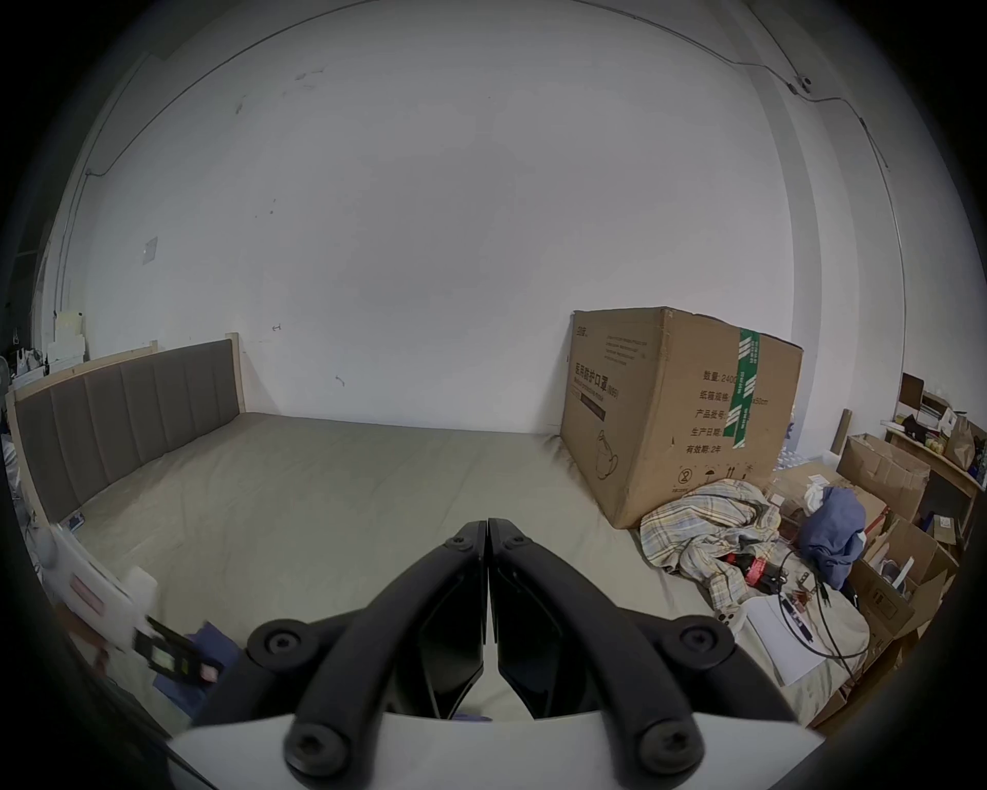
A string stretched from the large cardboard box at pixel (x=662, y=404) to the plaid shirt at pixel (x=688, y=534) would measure 11.1 inches.
